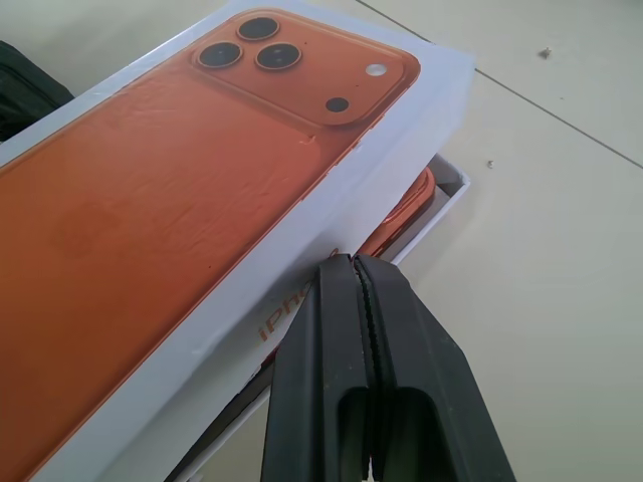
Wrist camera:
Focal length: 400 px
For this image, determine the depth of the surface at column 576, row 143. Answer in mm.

215 millimetres.

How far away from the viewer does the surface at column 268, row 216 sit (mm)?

93 millimetres.

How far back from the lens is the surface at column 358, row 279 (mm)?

88 millimetres.

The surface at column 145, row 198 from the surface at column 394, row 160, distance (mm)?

64 millimetres.

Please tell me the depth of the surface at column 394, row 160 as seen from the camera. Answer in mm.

104 millimetres.

